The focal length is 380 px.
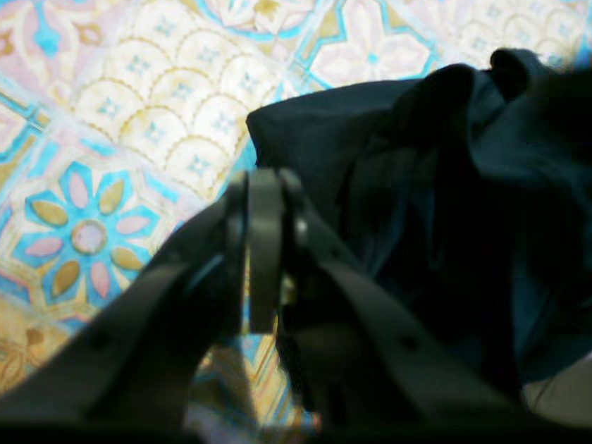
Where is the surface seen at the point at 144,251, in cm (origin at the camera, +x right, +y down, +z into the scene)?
(-7.9, 1.5, 19.1)

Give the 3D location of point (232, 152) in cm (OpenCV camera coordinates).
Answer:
(-3.6, -3.9, 21.2)

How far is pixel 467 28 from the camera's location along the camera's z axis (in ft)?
0.89

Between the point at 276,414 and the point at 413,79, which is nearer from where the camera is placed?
the point at 276,414

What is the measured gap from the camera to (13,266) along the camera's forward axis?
172 millimetres

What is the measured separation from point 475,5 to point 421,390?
11.81 inches

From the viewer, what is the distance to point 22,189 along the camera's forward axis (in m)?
0.18

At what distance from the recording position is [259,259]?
97mm

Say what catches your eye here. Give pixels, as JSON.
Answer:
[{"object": "t-shirt", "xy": [474, 230]}]

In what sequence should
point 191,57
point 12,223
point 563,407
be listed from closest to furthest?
point 12,223 < point 191,57 < point 563,407

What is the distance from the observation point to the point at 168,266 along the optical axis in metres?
0.08

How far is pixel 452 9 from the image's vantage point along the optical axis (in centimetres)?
27.0

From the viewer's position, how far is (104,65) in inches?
7.73

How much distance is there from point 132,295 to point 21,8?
20.4cm

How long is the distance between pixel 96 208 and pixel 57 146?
0.124 feet

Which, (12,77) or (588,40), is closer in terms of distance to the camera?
(12,77)

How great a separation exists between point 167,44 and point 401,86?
14.1 centimetres

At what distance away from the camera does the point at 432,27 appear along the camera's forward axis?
0.26 meters
